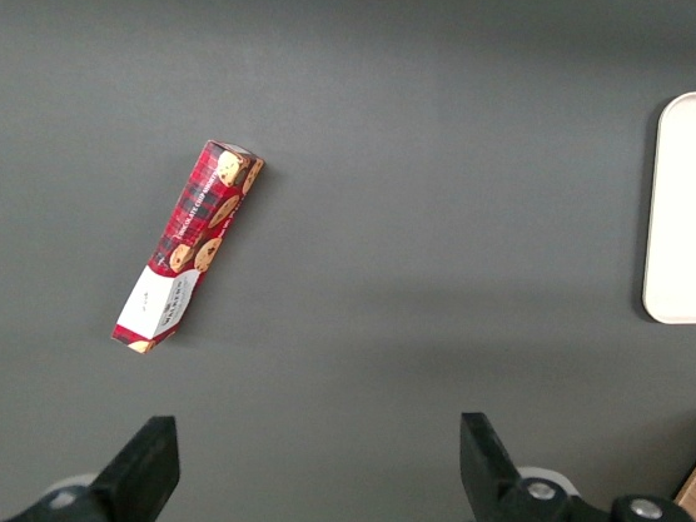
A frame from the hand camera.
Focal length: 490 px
What distance separates point [580, 39] from the camera? In metres, please. A rough figure will do. approx. 0.52 m
What distance separates point [590, 500] from the camera? In metres, please. A rough figure will do. approx. 0.64 m
What distance separates point [605, 319] from the camera? In metres, please. A rough figure will do. approx. 0.57 m
What distance separates point [26, 173] from the camera? In metres, please. A rough figure will do. approx. 0.53 m
What distance separates point [225, 304] from the camera? In metres, please. A rough figure will do. approx. 0.56 m
What distance separates point [289, 249] from the camera? In metres, please. A rough figure will do. approx. 0.55 m
Estimate the camera's range to point [261, 473]. In metres, please. A rough figure will do. approx. 0.60 m
Using depth, how far is point [605, 319] from point [261, 473]? In metres, please. A rough figure will do. approx. 0.46 m
